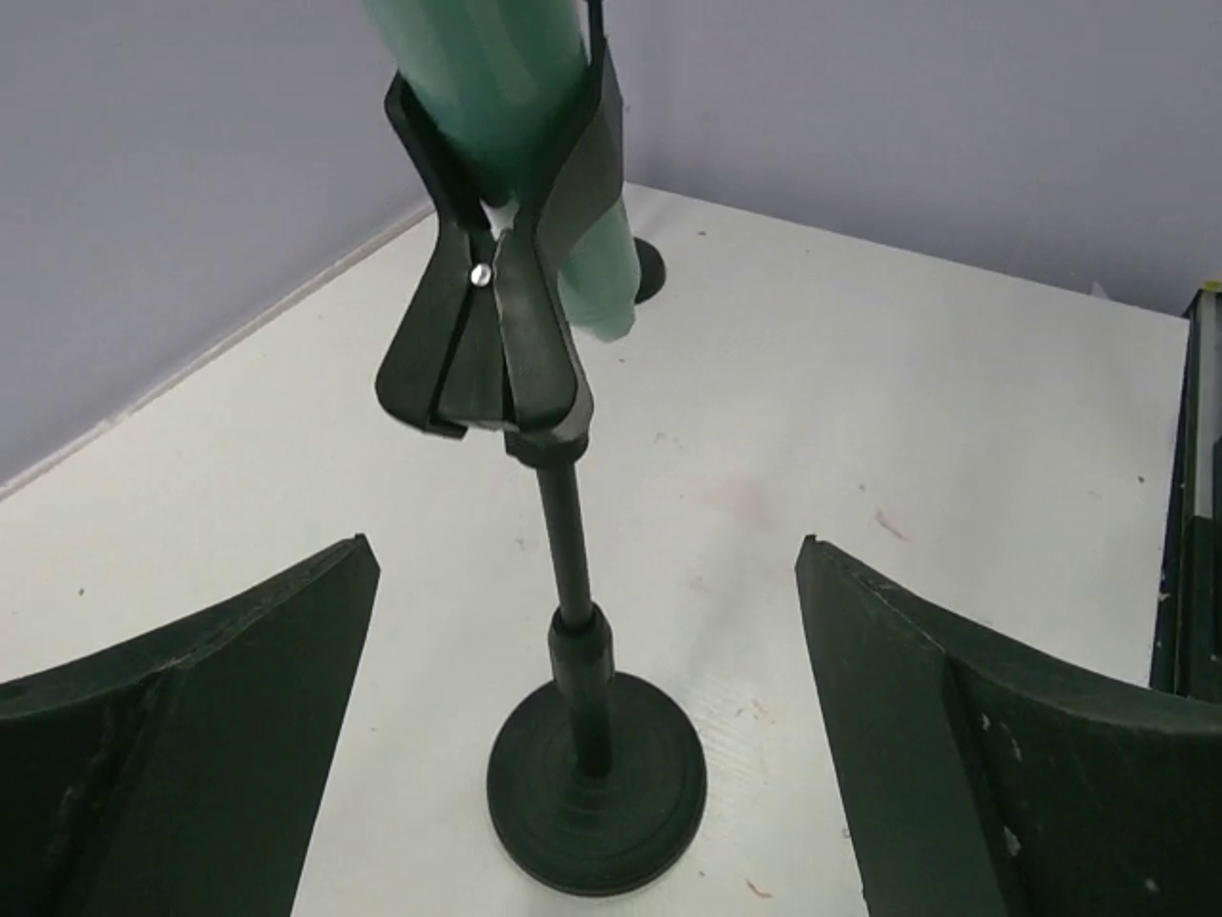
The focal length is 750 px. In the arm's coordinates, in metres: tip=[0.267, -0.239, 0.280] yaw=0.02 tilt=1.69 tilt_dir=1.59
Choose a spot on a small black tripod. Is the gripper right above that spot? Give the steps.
Small black tripod: at (596, 768)
Going straight down, the gripper lands: below the picture
Offset right in the picture: about -0.016 m
Offset up in the picture: about 0.065 m
Picture right, in the arm's axes = (cos(yaw), sin(yaw)) = (cos(0.02), sin(0.02)) = (1.000, 0.020)
Picture up, in the arm's axes = (-sin(yaw), cos(yaw)) = (-0.020, 1.000)
Move = offset right * picture right + offset up * picture up = -0.016 * (1.000, 0.020) + 0.065 * (-0.020, 1.000) = (-0.017, 0.065) m
Target = tip + move = (0.267, -0.239) + (-0.017, 0.065) = (0.250, -0.174) m
Length of the move = sqrt((-0.017)^2 + 0.065^2) = 0.067 m
Lined up (within 0.02 m)? 0.067 >= 0.02, so no
